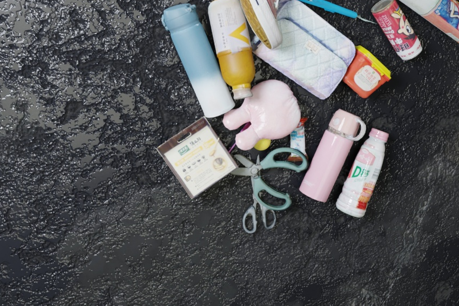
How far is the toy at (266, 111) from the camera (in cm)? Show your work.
Opposite edges: (226, 128), (289, 87)
Real size parallel to the image plane ~ 15.2 cm
Size in pixels = sqrt((289 - 226)**2 + (128 - 87)**2) = 75 px
Focal length ~ 500 px
Distance = focal length * real size / size in pixels = 500 * 15.2 / 75 = 101.3 cm
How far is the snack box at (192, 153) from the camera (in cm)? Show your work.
Opposite edges: (181, 131), (216, 182)
Real size parallel to the image plane ~ 12.4 cm
Size in pixels = sqrt((216 - 181)**2 + (182 - 131)**2) = 62 px
Distance = focal length * real size / size in pixels = 500 * 12.4 / 62 = 100.0 cm
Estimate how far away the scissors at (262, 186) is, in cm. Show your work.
Opposite edges: (233, 170), (304, 170)
Real size parallel to the image plane ~ 15.1 cm
Size in pixels = 304 - 233 = 71 px
Distance = focal length * real size / size in pixels = 500 * 15.1 / 71 = 106.3 cm
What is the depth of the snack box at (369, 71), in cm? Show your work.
Opposite edges: (355, 46), (390, 79)
Real size parallel to the image plane ~ 10.0 cm
Size in pixels = sqrt((390 - 355)**2 + (79 - 46)**2) = 48 px
Distance = focal length * real size / size in pixels = 500 * 10.0 / 48 = 104.2 cm
